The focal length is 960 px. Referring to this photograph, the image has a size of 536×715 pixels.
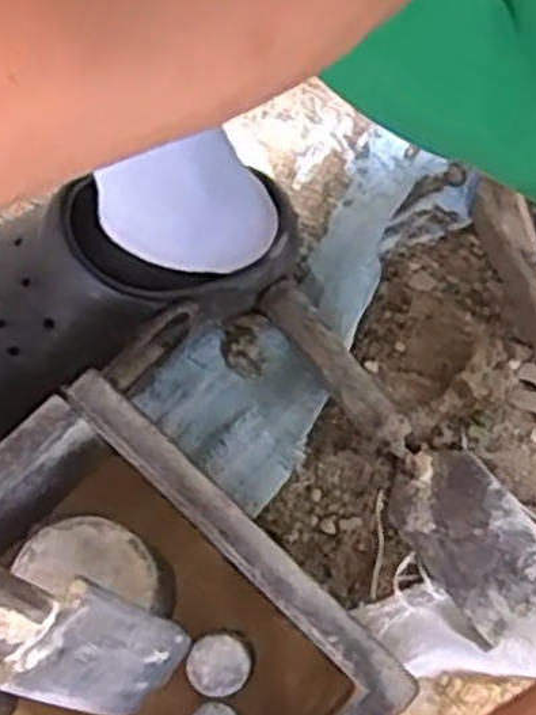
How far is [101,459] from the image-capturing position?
0.575 m

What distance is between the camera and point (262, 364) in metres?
0.643

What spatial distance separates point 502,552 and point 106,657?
27.2cm

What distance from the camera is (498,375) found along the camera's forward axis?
2.058ft

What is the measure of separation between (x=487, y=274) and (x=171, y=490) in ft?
0.932

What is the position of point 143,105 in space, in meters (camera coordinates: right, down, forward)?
(-0.034, -0.070, 0.284)

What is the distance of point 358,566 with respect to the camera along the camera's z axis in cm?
60.3

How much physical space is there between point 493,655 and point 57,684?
280 millimetres

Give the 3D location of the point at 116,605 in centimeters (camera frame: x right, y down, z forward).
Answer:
(-6.5, 10.8, 41.4)

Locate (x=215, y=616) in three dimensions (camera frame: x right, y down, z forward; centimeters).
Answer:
(-3.0, 15.3, 55.6)

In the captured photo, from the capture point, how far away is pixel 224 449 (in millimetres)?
614

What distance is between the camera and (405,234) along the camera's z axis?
0.665 metres

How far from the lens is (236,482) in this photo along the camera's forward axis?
616 mm

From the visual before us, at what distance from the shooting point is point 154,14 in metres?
0.277

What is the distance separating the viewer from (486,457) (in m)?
0.612
